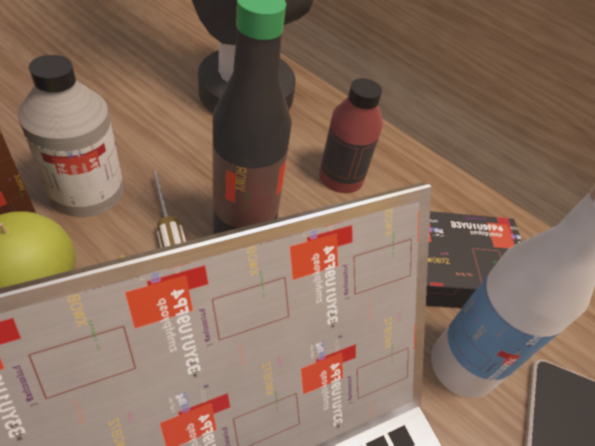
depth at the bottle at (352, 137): 18.6 inches
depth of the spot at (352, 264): 11.9 inches
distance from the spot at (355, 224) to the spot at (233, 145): 4.8 inches
